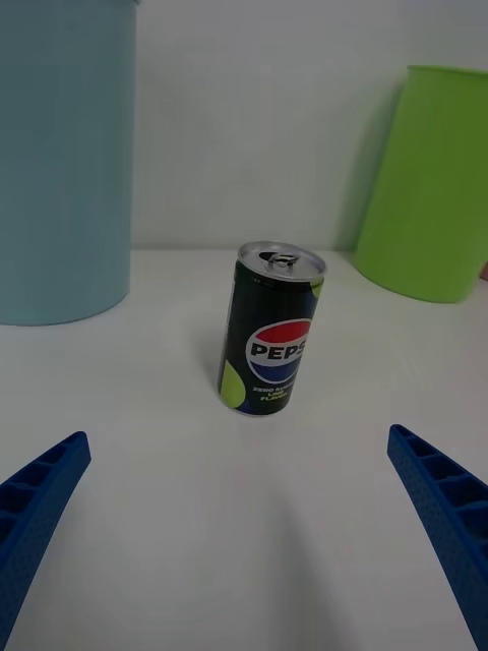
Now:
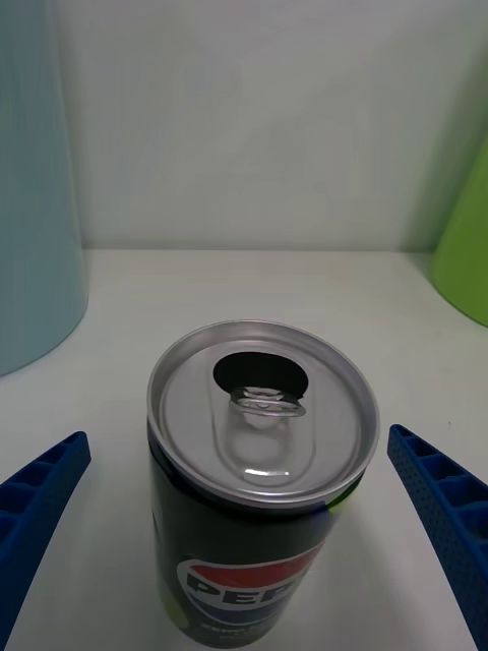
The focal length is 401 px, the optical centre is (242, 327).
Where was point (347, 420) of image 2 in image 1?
[313, 267]
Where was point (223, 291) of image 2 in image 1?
[217, 275]
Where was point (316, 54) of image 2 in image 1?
[269, 122]
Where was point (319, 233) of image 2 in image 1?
[277, 238]
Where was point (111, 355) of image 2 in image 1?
[155, 310]
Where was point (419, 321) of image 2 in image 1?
[349, 289]
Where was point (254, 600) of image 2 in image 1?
[281, 356]
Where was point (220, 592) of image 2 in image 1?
[267, 349]
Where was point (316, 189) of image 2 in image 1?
[273, 207]
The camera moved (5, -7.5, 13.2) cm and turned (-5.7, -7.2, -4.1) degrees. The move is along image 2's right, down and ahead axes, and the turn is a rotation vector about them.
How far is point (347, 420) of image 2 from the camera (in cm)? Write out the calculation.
In image 1: (313, 267)
Lens distortion: small
With the camera's turn undone = (313, 267) rotated by (5.7, 7.2, 4.1) degrees = (374, 230)
Shift in y = 230 − 420 = -190 px
Pixels from centre = 230 − 327 = -97 px
Depth = (focal length × move down − pixels from centre × move ahead) ÷ shift = (401 × (-7.5) − (-97) × 13.2) ÷ (-190) = (-3007.5 − (-1280.4)) ÷ (-190) = -1727.1 ÷ (-190) = 9.1 cm
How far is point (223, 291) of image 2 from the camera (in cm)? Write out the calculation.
In image 1: (217, 275)
Lens distortion: small
With the camera's turn undone = (217, 275) rotated by (5.7, 7.2, 4.1) degrees = (273, 234)
Shift in y = 234 − 291 = -57 px
Pixels from centre = 234 − 327 = -93 px
Depth = (focal length × move down − pixels from centre × move ahead) ÷ shift = (401 × (-7.5) − (-93) × 13.2) ÷ (-57) = (-3007.5 − (-1227.6)) ÷ (-57) = -1779.9 ÷ (-57) = 31.2 cm
